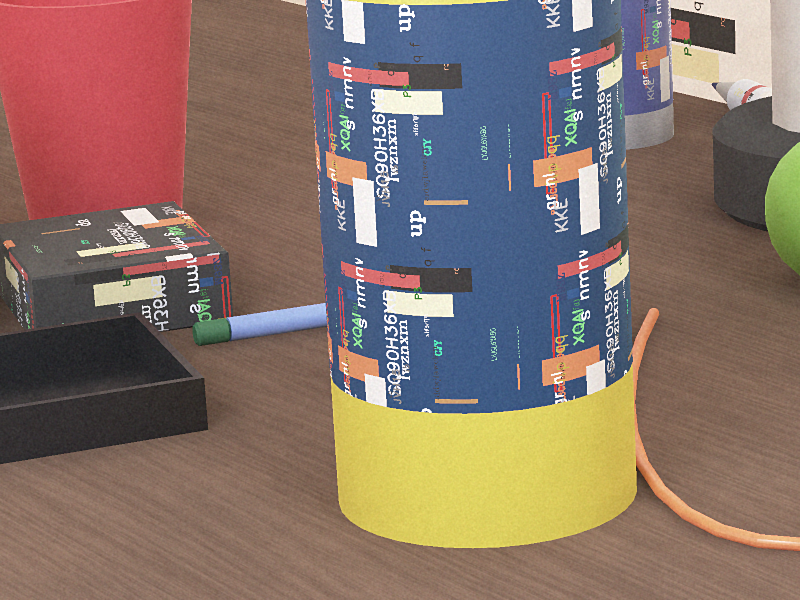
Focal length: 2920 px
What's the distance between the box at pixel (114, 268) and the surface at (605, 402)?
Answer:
25.6 cm
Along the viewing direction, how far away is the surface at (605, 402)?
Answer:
82.4 cm
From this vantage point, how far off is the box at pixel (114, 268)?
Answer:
102.2 cm
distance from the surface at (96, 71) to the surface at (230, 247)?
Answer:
9.0 cm
